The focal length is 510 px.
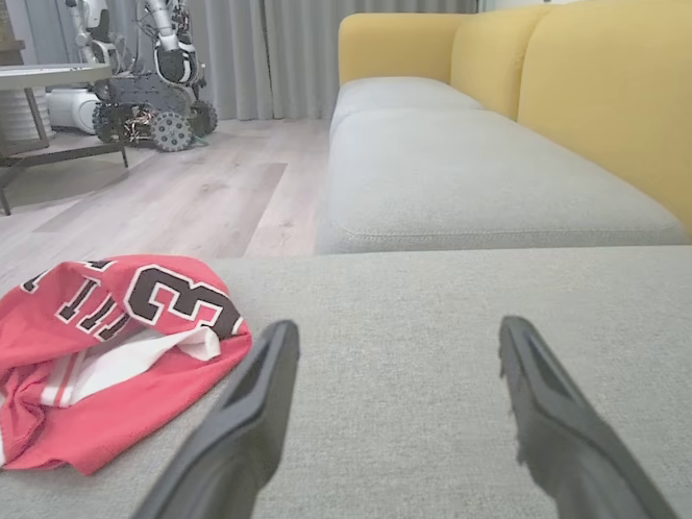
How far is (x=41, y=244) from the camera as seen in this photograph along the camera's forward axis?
1.636 meters

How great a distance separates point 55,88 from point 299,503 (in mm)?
3717

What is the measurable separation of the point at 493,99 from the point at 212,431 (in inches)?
79.23

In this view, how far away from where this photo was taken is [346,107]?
1931 mm

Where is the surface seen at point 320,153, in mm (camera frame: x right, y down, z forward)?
(-129, -558, 2769)

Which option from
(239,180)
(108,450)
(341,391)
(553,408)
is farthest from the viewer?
(239,180)

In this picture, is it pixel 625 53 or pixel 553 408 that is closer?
pixel 553 408

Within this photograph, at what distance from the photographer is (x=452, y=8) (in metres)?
3.525

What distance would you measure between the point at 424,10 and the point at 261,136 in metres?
1.450

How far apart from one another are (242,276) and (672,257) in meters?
0.438

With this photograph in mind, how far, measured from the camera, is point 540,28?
1.517 m

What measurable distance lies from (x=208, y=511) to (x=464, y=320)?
1.135 ft

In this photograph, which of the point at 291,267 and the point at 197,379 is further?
the point at 291,267

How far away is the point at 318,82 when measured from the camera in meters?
3.737

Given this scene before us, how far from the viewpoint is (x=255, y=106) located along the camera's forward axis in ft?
12.465

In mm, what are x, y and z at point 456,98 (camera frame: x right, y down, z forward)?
(427, -617, 1962)

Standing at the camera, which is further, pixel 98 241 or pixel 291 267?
pixel 98 241

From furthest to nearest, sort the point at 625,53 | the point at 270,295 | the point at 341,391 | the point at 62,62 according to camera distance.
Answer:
the point at 62,62
the point at 625,53
the point at 270,295
the point at 341,391

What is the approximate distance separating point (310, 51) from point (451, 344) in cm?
364.0

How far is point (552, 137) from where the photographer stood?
1.363 metres

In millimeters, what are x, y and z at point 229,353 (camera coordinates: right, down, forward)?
(-80, 66, 359)

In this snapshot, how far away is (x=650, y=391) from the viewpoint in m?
0.304

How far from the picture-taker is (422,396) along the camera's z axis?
0.316m
